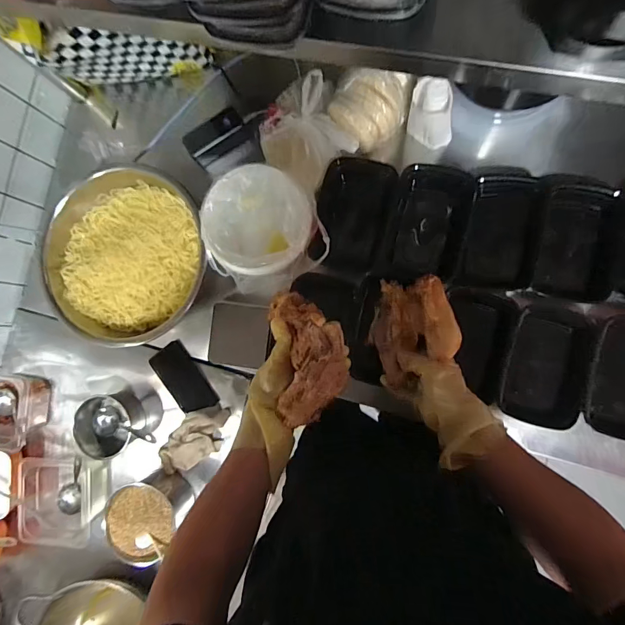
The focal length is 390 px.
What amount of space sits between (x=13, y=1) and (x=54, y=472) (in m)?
0.948

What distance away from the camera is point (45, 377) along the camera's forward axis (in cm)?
89.6

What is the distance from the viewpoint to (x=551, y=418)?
0.718 metres

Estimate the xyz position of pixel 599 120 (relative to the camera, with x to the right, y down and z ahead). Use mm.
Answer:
(531, -356, 715)

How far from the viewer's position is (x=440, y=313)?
0.596 metres

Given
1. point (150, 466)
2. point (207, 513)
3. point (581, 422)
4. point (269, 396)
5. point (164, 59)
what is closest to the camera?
point (207, 513)

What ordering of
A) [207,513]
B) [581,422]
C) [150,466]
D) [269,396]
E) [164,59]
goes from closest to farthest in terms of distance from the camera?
1. [207,513]
2. [269,396]
3. [581,422]
4. [164,59]
5. [150,466]

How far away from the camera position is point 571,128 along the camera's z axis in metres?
0.739

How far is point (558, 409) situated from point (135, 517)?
854 millimetres

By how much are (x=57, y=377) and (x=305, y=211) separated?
28.22 inches

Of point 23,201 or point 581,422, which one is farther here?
point 23,201

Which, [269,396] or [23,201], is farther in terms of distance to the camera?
[23,201]

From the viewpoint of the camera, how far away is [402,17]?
18.75 inches

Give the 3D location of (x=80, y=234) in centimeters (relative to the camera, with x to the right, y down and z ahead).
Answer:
(-50.1, -16.8, 83.6)

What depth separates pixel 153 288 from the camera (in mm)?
801

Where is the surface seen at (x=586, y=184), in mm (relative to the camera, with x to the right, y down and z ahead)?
(496, -232, 699)

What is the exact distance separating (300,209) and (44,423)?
785mm

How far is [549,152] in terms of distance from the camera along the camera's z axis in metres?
0.776

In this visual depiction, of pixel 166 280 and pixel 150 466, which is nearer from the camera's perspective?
pixel 166 280

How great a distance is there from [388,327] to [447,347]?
11.0 cm

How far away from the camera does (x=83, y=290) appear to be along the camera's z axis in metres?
0.816

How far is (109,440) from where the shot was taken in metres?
0.872

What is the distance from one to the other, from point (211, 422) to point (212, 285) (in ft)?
1.043
